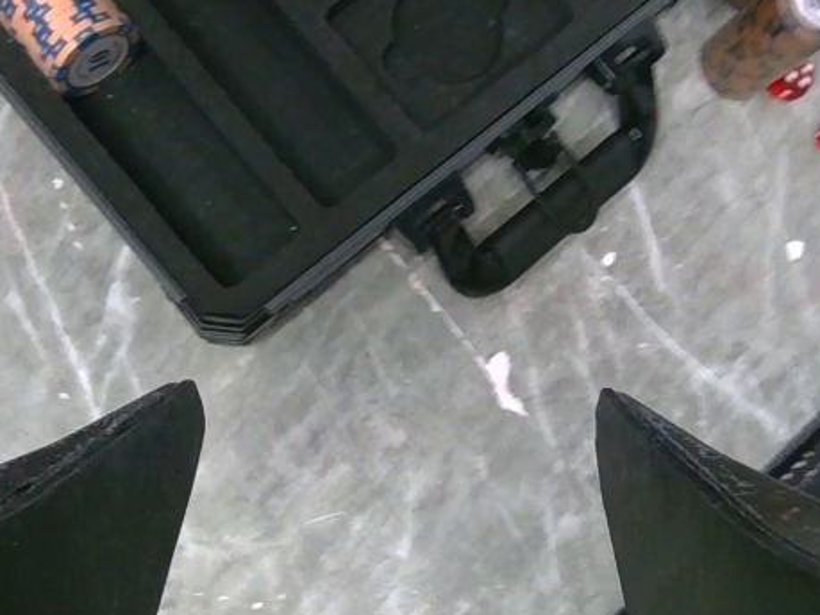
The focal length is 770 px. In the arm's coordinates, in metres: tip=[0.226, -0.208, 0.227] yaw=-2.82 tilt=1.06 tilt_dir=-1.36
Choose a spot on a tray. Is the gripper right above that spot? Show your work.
Tray: pixel (374, 15)
Spot straight below the gripper: (325, 426)
Offset right in the picture ≈ 0.012 m
Offset up in the picture ≈ 0.176 m
Picture right, in the arm's axes = (cos(yaw), sin(yaw)) = (cos(-2.82), sin(-2.82)) = (-0.949, -0.316)
Picture up, in the arm's axes = (-sin(yaw), cos(yaw)) = (0.316, -0.949)
Move = offset right × picture right + offset up × picture up = 0.012 × (-0.949, -0.316) + 0.176 × (0.316, -0.949) = (0.044, -0.171) m
Target = tip + move = (0.226, -0.208) + (0.044, -0.171) = (0.270, -0.379) m
Length of the move = √(0.044² + (-0.171)²) = 0.177 m
Lined up (within 0.02 m)? 0.177 ≥ 0.02, so no
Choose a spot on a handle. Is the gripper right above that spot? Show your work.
Handle: pixel (483, 265)
Spot straight below the gripper: (325, 426)
Offset right in the picture ≈ 0.068 m
Offset up in the picture ≈ 0.073 m
Picture right, in the arm's axes = (cos(yaw), sin(yaw)) = (cos(-2.82), sin(-2.82)) = (-0.949, -0.316)
Picture up, in the arm's axes = (-sin(yaw), cos(yaw)) = (0.316, -0.949)
Move = offset right × picture right + offset up × picture up = 0.068 × (-0.949, -0.316) + 0.073 × (0.316, -0.949) = (-0.041, -0.091) m
Target = tip + move = (0.226, -0.208) + (-0.041, -0.091) = (0.185, -0.299) m
Length of the move = √((-0.041)² + (-0.091)²) = 0.100 m
Lined up (within 0.02 m)? 0.100 ≥ 0.02, so no
